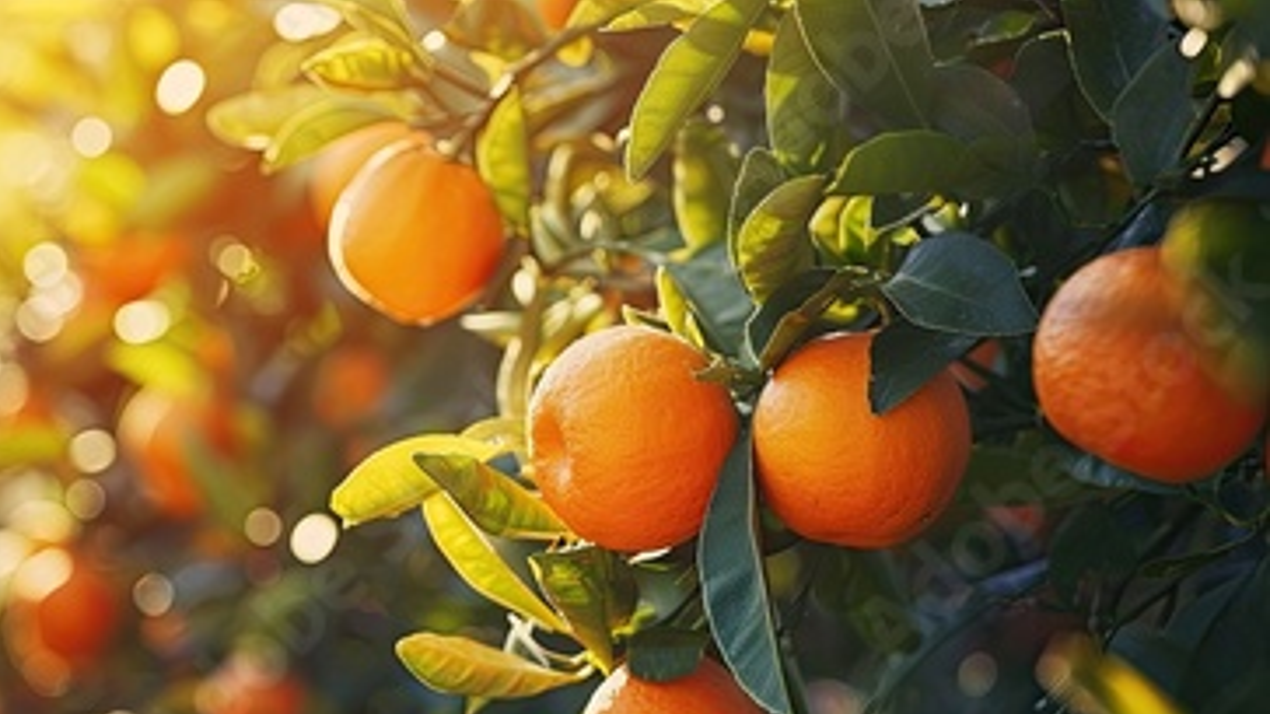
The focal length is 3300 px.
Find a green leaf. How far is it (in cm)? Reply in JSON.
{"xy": [739, 586], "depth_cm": 101.5}
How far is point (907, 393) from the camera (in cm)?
100.9
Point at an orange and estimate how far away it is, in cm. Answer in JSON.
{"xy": [631, 439], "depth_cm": 103.5}
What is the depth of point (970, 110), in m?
1.05
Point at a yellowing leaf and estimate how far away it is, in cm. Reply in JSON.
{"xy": [477, 670], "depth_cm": 111.9}
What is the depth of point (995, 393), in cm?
117.7
